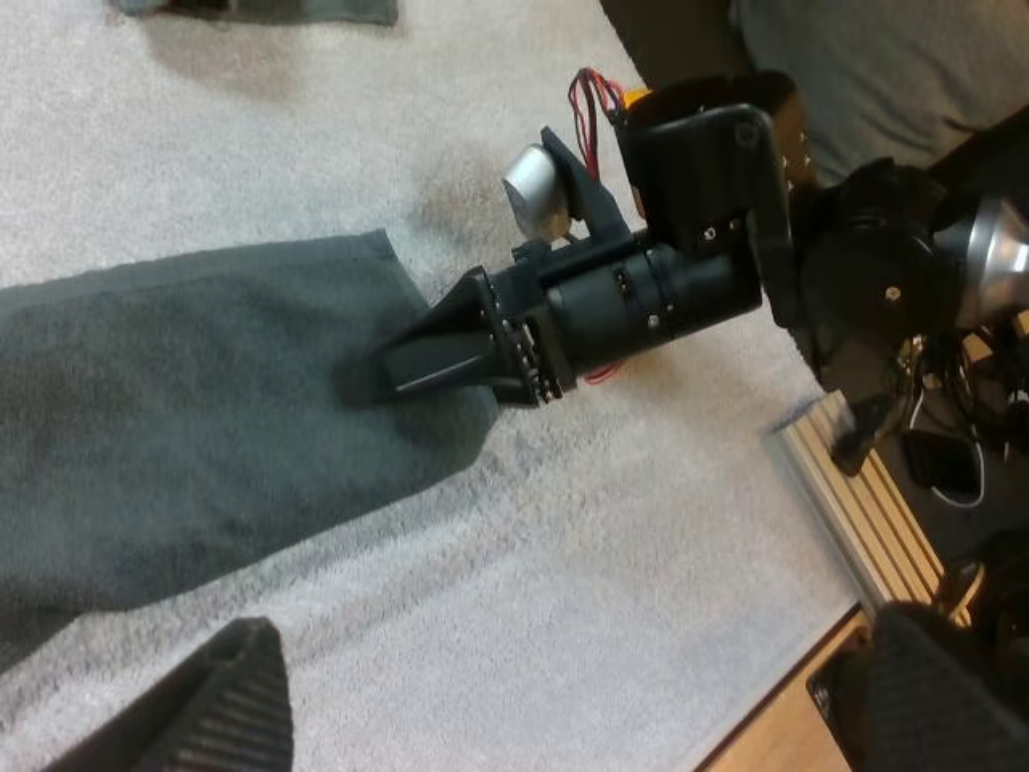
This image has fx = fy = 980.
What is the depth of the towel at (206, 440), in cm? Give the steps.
Actual span ≈ 14.4 cm
Edge pixels: (132, 266), (258, 560)
Apparent span = √((258 − 132)² + (560 − 266)²) = 320 px
Distance from the camera = focal length × actual span / apparent span = 980 × 14.4 / 320 = 44.1 cm
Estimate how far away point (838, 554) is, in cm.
65.9
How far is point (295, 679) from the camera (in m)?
0.416
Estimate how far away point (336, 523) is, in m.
0.453
